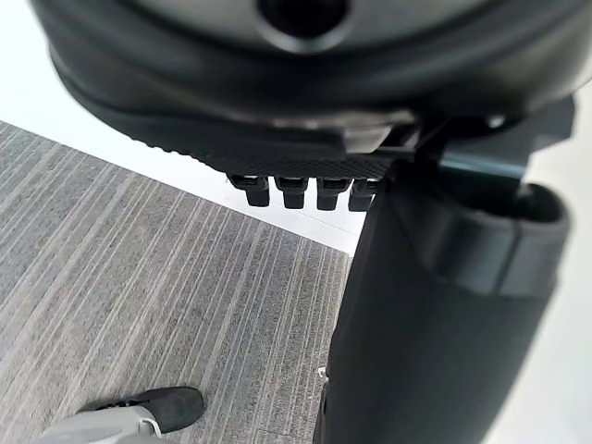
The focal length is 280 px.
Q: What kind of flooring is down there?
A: Grey striped carpet
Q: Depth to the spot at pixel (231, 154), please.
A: 2.7 inches
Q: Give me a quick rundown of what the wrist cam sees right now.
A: Dark robot hardware fills the top and right of the view, with a row of four small blocky tips sticking out below it. Behind it there's a striped carpet meeting a white surface. Part of someone's foot and lower leg shows at the bottom left.
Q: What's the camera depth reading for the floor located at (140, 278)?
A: 22.5 inches
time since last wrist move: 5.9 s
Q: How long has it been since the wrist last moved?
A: 5.9 s
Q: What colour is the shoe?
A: The shoe is black or very dark grey.
